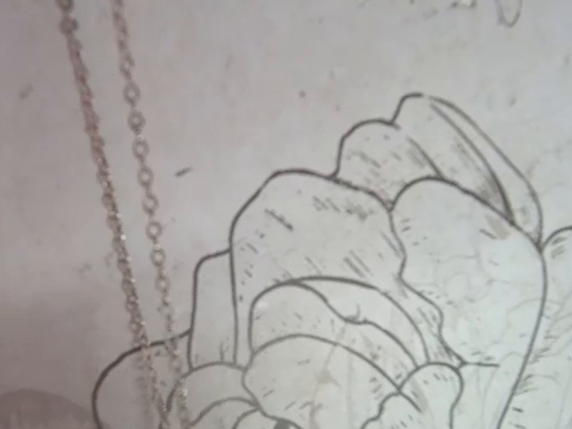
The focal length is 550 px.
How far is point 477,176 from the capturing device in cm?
11.6

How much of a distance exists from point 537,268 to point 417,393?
36 mm

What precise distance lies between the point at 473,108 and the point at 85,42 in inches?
2.86

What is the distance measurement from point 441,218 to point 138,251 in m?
0.059

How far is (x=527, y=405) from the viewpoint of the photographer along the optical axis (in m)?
0.125

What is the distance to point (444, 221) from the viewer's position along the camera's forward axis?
0.373 feet

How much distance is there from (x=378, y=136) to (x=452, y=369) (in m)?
0.048

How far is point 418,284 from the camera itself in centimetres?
11.2

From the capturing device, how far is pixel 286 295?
0.101 metres

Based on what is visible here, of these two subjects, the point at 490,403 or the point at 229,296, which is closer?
the point at 229,296

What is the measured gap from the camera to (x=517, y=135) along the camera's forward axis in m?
0.120

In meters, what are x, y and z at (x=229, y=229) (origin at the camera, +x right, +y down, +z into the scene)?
(-0.010, 0.003, 0.097)

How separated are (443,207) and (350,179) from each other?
2.1 centimetres

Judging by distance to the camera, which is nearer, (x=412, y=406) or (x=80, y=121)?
(x=80, y=121)

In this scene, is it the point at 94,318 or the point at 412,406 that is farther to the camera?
the point at 412,406

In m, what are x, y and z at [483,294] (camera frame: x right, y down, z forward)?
(0.040, 0.016, 0.119)

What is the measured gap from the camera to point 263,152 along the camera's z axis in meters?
0.099

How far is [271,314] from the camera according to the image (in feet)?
0.329

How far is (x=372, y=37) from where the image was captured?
106 mm

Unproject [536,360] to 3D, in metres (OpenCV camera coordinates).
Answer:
(0.053, 0.030, 0.125)
